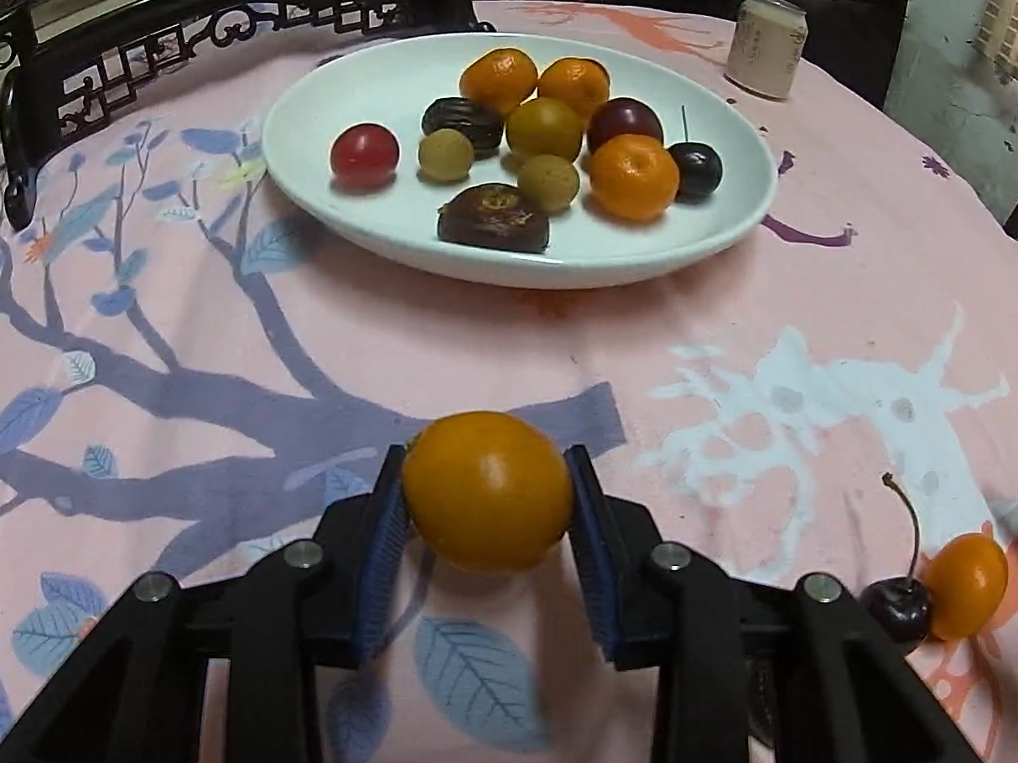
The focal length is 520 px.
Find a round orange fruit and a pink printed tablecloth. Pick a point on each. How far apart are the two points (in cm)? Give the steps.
Round orange fruit: at (487, 491), depth: about 9.5 cm
Pink printed tablecloth: at (234, 340), depth: about 17.2 cm
Difference across the image: about 9.5 cm
Depth difference = 17.2 - 9.5 = 7.7 cm
Total distance = sqrt(difference across the image^2 + depth difference^2) = sqrt(9.5^2 + 7.7^2) = 12.2 cm
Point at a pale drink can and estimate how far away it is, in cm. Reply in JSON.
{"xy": [766, 47], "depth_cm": 34.3}
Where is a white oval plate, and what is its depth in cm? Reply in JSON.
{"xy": [653, 261], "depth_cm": 15.7}
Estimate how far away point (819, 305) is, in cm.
20.3
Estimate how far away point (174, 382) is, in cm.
15.9
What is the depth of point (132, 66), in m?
0.278
